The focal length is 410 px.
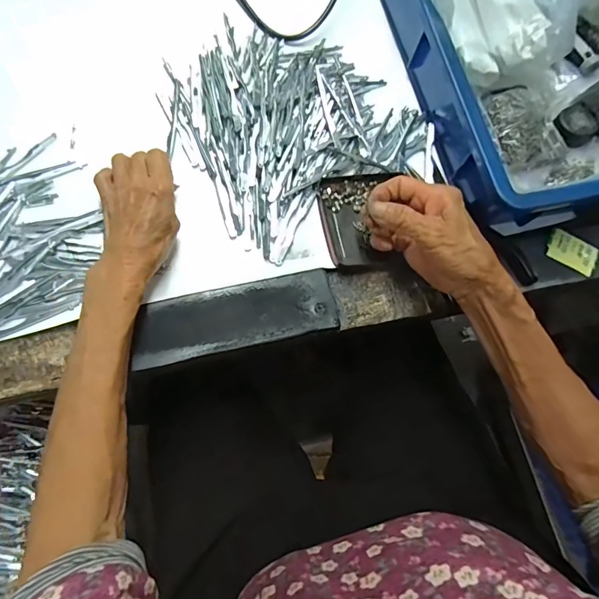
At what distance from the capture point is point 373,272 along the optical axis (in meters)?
0.409

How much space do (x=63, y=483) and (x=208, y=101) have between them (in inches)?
14.71

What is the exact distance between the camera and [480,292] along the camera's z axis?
1.146ft

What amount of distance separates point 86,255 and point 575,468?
0.432 m

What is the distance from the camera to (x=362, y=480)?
0.569 metres

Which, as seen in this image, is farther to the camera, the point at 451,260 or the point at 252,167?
the point at 252,167

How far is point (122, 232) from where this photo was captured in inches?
12.34

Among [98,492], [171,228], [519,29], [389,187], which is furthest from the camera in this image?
[519,29]

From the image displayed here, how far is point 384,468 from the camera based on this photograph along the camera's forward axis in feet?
1.864

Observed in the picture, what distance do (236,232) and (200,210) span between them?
0.145 ft

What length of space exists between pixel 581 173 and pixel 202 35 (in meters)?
0.430

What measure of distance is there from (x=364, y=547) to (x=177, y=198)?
0.332 metres

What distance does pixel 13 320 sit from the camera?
0.318 metres

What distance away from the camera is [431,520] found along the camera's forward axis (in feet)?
1.112

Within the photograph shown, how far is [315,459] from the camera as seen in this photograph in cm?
55.0

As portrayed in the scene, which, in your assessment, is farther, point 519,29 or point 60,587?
point 519,29

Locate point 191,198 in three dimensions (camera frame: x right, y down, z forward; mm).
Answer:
(-111, -102, 396)

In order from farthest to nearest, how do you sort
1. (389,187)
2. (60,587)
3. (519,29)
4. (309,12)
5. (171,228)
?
(309,12), (519,29), (389,187), (171,228), (60,587)

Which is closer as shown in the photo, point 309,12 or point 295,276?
point 295,276

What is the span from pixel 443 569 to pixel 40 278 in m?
0.368

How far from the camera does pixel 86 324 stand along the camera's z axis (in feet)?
0.935

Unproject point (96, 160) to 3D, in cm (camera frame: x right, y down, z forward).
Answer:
(-20.8, -14.2, 38.6)

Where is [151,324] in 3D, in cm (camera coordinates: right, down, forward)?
(-12.8, 2.0, 33.7)
